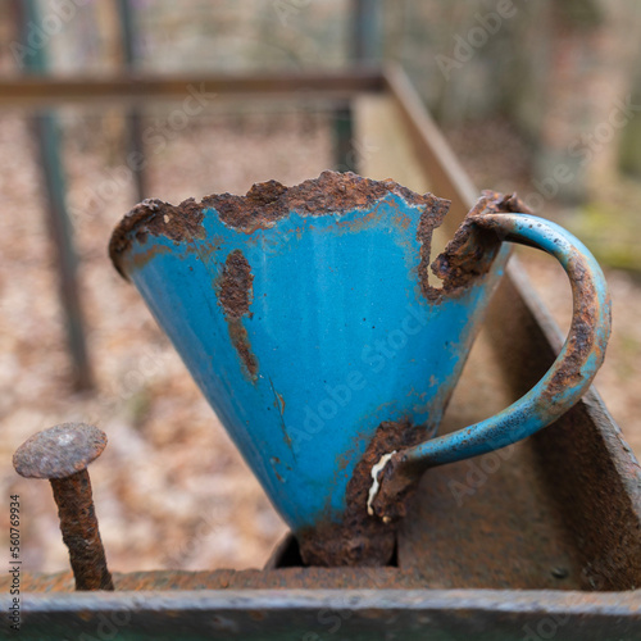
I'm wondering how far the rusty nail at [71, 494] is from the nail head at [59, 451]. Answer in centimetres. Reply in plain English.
A straight line from the nail head at [59, 451] to the rusty nail at [71, 494] would be 1.3 cm long.

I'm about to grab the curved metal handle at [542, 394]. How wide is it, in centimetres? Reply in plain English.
From the image, the width of the curved metal handle at [542, 394] is estimated at 5.5 cm.

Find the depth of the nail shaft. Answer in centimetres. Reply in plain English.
The nail shaft appears at a camera distance of 27.0 cm.

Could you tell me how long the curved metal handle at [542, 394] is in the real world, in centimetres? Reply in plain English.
At full length, the curved metal handle at [542, 394] measures close to 8.5 cm.

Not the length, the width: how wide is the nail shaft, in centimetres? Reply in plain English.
The estimated width of the nail shaft is 1.0 cm.

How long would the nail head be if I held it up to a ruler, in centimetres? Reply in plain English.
The object referred to as the nail head is roughly 2.5 cm long.

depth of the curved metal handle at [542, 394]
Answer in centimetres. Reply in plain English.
The camera is separated from the curved metal handle at [542, 394] by 25.3 cm.

